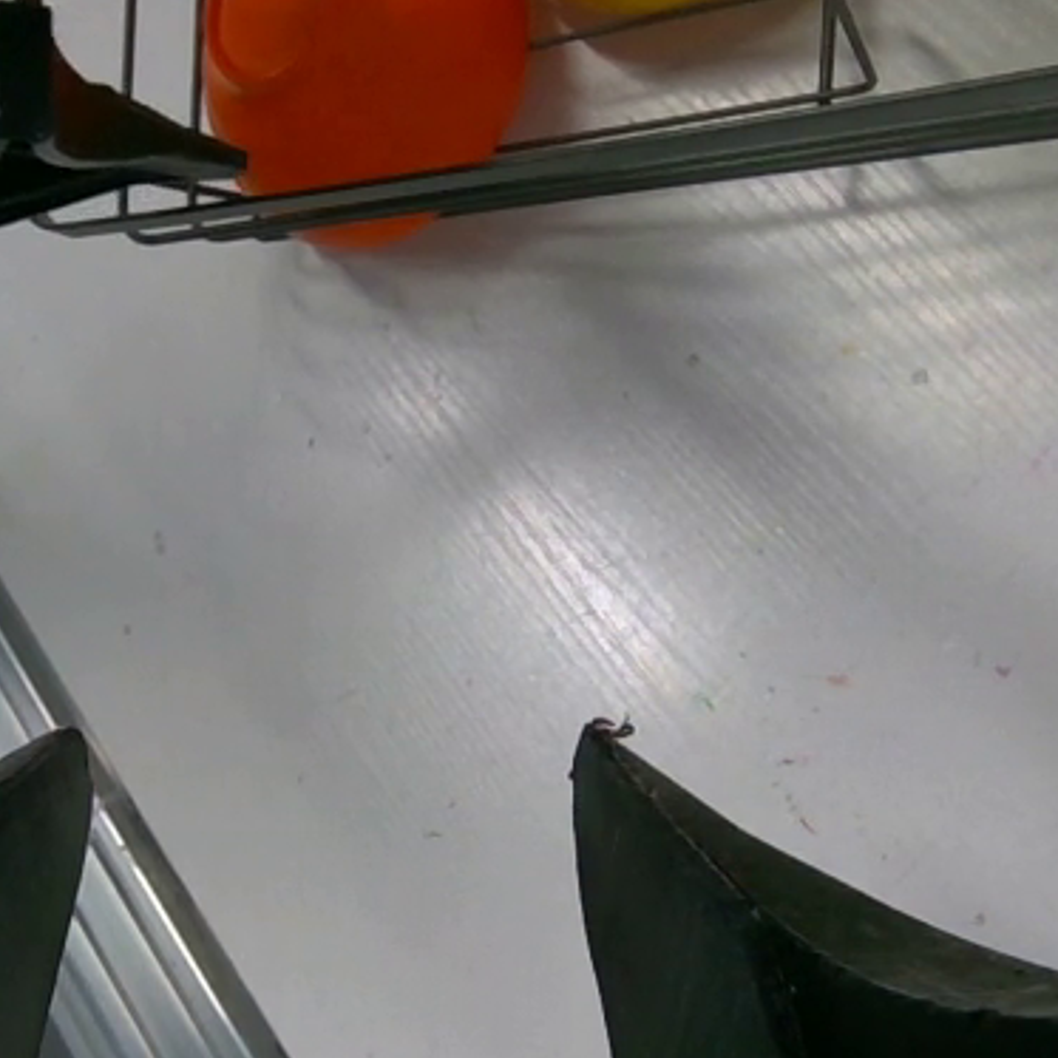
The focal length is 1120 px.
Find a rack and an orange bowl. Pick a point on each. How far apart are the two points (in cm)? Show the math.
Rack: at (832, 117), depth: about 29.4 cm
Orange bowl: at (358, 60), depth: about 31.4 cm
Difference across the image: about 12.8 cm
Depth difference = 31.4 - 29.4 = 2.0 cm
Distance = sqrt(difference across the image^2 + depth difference^2) = sqrt(12.8^2 + 2.0^2) = 13.0 cm
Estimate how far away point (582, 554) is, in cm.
35.9
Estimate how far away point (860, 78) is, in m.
0.308
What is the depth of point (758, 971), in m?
0.077
